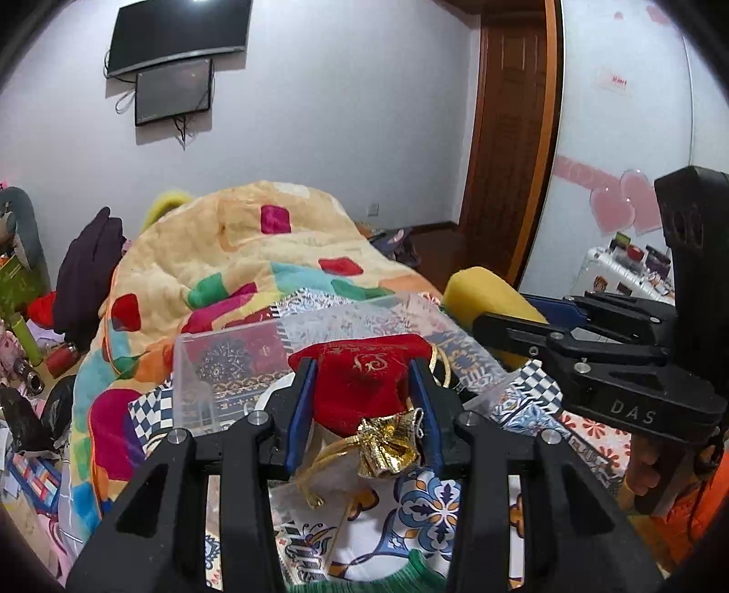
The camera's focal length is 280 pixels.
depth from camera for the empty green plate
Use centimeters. The camera can't see the empty green plate from here.
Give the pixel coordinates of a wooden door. (x=510, y=137)
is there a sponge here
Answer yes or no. Yes.
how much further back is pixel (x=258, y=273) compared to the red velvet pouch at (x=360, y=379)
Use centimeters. 41.9 centimeters, approximately.
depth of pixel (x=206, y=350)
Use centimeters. 22.1 centimeters, roughly.
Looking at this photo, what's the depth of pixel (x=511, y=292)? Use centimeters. Somewhere near 15.0 centimeters.
